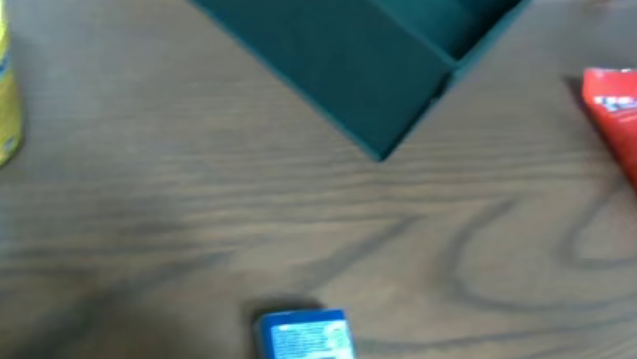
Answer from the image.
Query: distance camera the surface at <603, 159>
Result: 39.5 cm or so.
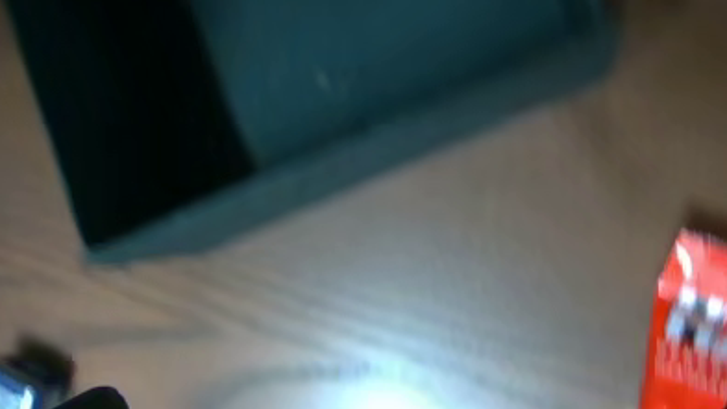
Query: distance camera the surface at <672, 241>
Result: 22.8 cm or so.
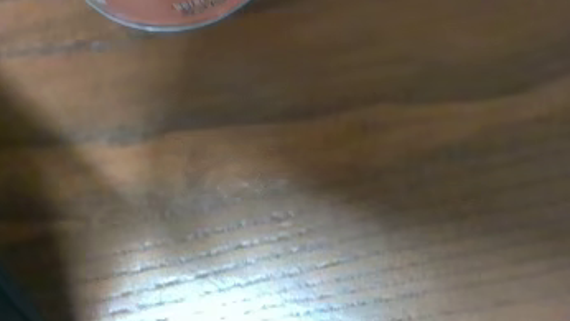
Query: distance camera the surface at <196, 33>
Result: 14.1 cm or so.
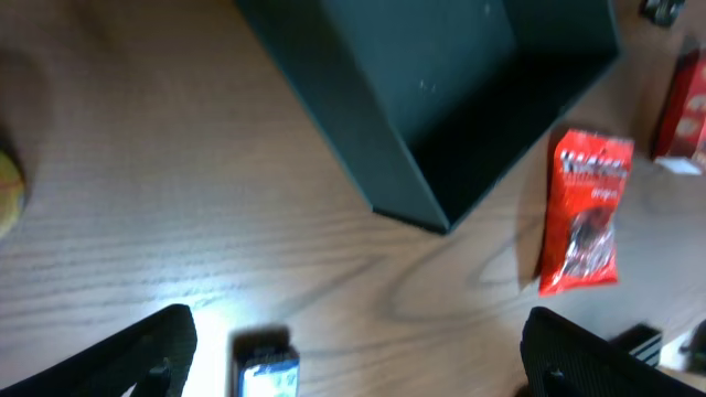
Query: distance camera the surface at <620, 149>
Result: 36.7 cm or so.
